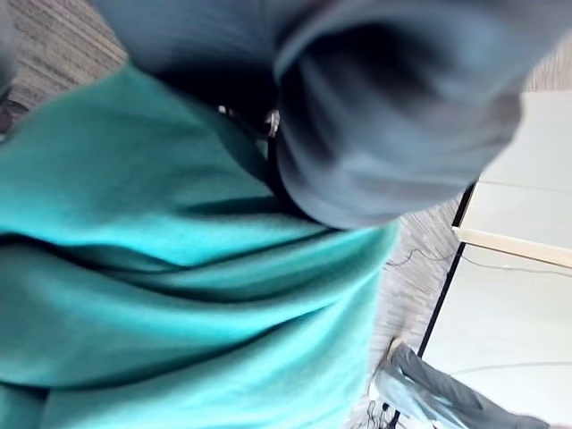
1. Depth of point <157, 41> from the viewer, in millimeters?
It's about 77 mm away.
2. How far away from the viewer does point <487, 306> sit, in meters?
About 2.043 m.
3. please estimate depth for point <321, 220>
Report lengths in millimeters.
About 84 mm.
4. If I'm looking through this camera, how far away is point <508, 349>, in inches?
Its depth is about 74.9 in.
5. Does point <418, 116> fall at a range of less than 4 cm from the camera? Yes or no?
No.
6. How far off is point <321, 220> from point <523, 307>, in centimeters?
About 251.7 cm.
